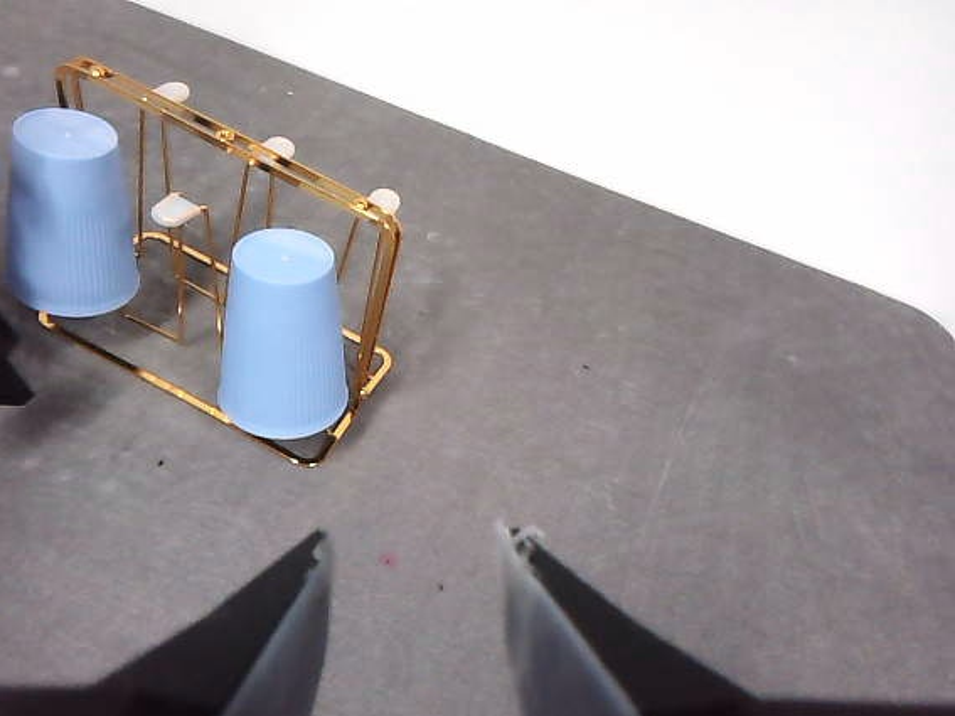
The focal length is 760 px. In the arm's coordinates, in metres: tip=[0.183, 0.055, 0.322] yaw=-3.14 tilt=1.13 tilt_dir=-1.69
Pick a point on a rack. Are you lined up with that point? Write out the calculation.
Rack: at (309, 170)
Going straight down, the gripper lands: below the picture
Gap right in the picture: about -0.039 m
Gap up in the picture: about 0.308 m
Picture right, in the arm's axes = (cos(yaw), sin(yaw)) = (cos(-3.14), sin(-3.14)) = (-1.000, -0.002)
Picture up, in the arm's axes = (-sin(yaw), cos(yaw)) = (0.002, -1.000)
Move = gap right * picture right + gap up * picture up = -0.039 * (-1.000, -0.002) + 0.308 * (0.002, -1.000) = (0.040, -0.308) m
Goal = tip + move = (0.183, 0.055) + (0.040, -0.308) = (0.223, -0.253) m
Distance to move = sqrt(0.040^2 + (-0.308)^2) = 0.311 m
Lined up (within 0.02 m)? 0.311 >= 0.02, so no
